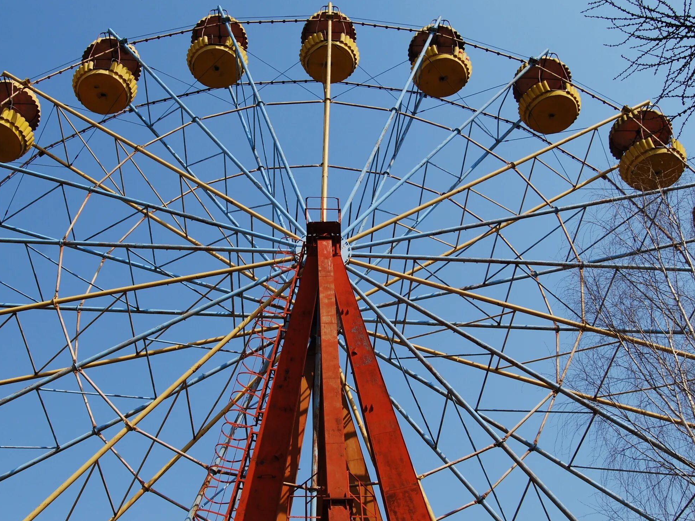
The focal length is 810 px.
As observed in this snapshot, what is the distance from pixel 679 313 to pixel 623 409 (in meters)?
2.27

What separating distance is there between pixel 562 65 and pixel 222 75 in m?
7.38

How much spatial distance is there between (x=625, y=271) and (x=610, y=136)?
5.10 meters

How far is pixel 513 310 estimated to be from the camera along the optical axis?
13.9 metres

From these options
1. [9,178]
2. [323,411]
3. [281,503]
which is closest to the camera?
[323,411]

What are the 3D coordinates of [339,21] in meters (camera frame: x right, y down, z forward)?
(-0.17, -5.17, 17.53)

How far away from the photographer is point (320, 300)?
10.7 metres

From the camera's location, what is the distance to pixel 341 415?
9.53 metres

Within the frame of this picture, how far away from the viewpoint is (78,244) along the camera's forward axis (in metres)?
13.2

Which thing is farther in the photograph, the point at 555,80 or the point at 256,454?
the point at 555,80

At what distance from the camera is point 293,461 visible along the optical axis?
1202 cm

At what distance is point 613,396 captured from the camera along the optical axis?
13.3m

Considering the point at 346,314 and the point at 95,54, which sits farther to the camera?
the point at 95,54

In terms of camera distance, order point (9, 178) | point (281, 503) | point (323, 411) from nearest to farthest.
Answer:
point (323, 411) → point (281, 503) → point (9, 178)

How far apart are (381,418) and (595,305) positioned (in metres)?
5.40

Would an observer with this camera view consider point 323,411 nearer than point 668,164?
Yes

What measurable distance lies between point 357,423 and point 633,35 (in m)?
10.3

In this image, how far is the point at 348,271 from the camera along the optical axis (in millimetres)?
12932

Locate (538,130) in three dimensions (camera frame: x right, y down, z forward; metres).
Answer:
(4.13, -2.82, 17.75)

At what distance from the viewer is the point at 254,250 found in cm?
1343

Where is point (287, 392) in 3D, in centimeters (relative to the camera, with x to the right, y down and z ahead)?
(-78, 173, 1056)

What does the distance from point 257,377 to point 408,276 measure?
2898mm

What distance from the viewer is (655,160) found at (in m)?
16.3
